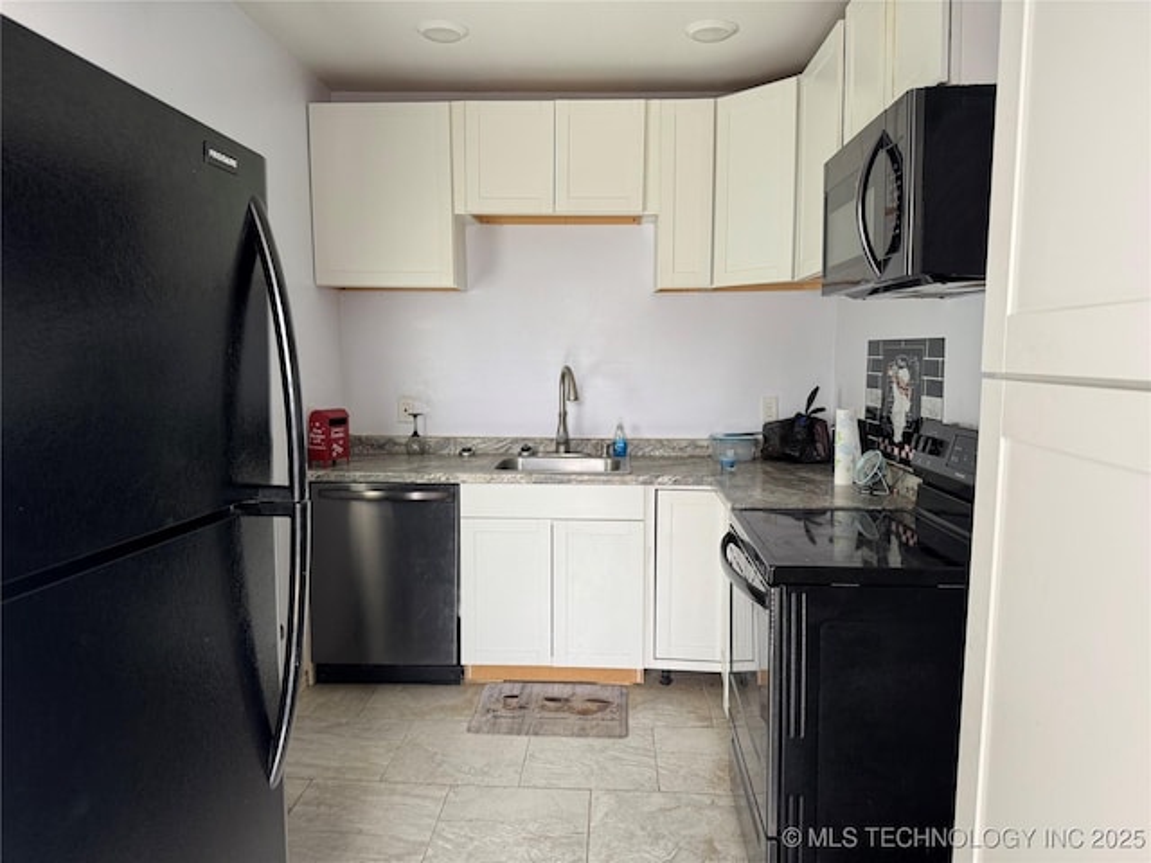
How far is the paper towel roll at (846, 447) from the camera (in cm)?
259.8
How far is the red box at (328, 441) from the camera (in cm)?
307.6
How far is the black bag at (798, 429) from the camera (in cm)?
317.4
